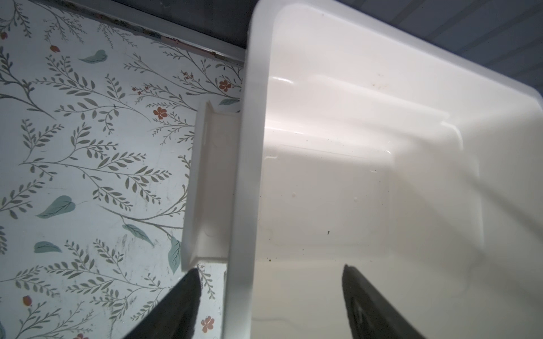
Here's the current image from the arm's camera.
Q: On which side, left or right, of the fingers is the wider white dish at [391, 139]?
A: right
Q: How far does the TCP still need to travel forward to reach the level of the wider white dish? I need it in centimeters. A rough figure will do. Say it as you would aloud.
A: twenty-four centimetres
